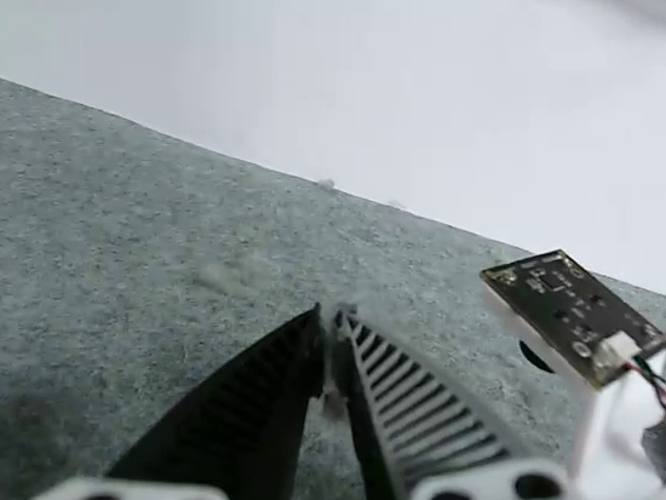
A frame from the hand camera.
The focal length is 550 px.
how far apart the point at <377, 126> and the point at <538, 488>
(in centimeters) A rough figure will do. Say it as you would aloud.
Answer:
forty-six centimetres
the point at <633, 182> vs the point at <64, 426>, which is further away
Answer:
the point at <633, 182>
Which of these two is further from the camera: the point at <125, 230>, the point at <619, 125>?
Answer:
the point at <619, 125>
